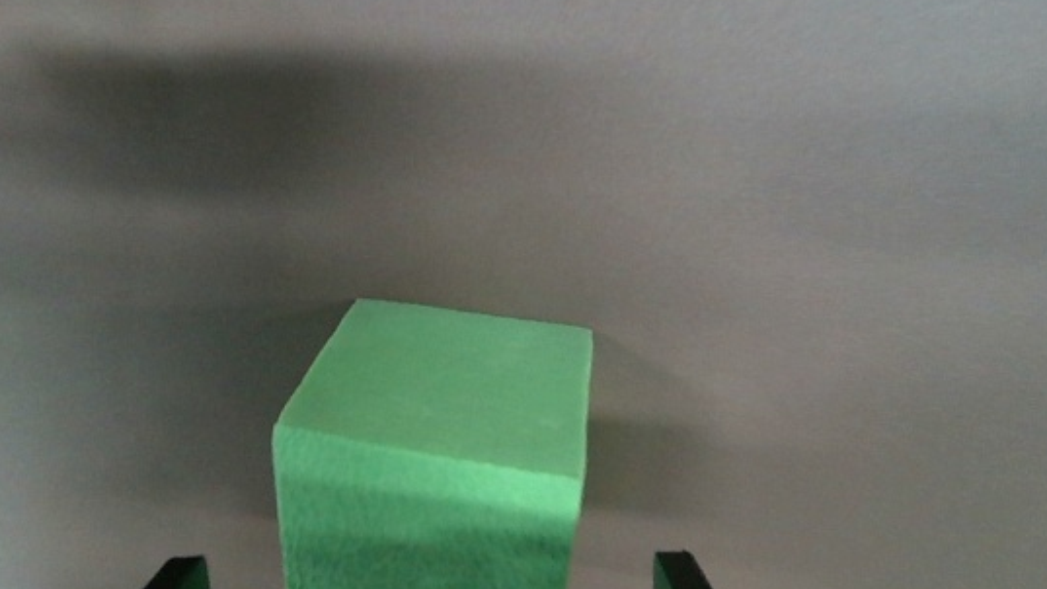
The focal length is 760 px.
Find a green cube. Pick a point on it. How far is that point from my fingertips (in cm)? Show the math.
Where the fingertips would meet: pixel (434, 564), depth: about 16.4 cm
Green cube: pixel (429, 441), depth: about 13.5 cm
Ahead = object depth - fingertip depth = 13.5 - 16.4 = -2.9 cm
Right of the fingertips: about 0.1 cm
Down from the fingertips: about -3.3 cm
Straight-line distance = sqrt(ahead^2 + right^2 + down^2) = sqrt((-2.9)^2 + 0.1^2 + (-3.3)^2) = 4.4 cm
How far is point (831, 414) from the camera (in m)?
0.179
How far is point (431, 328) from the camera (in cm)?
17.5
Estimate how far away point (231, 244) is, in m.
0.189
